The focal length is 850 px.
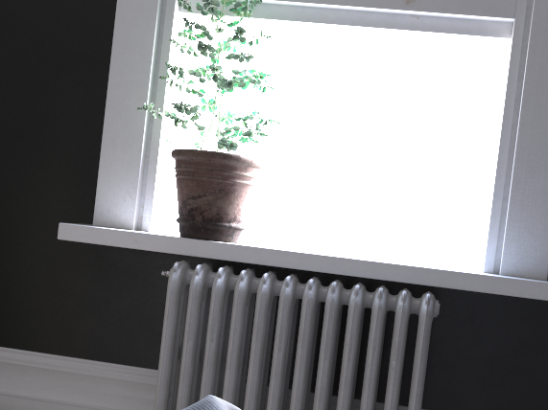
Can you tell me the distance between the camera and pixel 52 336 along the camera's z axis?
12.2ft

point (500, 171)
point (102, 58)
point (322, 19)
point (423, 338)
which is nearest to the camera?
point (423, 338)

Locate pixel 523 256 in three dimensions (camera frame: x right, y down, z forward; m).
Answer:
(0.96, 0.20, 3.22)

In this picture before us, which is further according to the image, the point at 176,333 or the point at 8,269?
the point at 8,269

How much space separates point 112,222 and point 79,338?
0.56 meters

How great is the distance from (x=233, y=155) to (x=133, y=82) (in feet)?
1.95

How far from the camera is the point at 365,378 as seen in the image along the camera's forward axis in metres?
3.08

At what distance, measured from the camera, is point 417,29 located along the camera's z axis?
3.41 metres

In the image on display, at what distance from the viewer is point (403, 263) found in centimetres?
323

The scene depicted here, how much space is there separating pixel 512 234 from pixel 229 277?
1096 mm

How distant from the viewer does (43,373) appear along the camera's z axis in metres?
3.70

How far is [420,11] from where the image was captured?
11.0ft

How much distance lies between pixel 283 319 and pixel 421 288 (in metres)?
0.64

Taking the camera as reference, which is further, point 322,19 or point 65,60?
point 65,60

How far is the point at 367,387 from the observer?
307cm

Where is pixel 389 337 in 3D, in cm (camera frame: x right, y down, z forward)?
(47, 54, 344)

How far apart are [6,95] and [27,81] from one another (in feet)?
0.37

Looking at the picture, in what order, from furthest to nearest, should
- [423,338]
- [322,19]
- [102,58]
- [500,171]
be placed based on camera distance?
1. [102,58]
2. [322,19]
3. [500,171]
4. [423,338]

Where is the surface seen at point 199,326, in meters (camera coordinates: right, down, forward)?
(-0.29, 0.47, 3.31)

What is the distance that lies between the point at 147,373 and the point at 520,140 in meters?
1.81

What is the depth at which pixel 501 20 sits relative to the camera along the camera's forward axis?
3.34m

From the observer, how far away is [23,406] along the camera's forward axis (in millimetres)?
3694
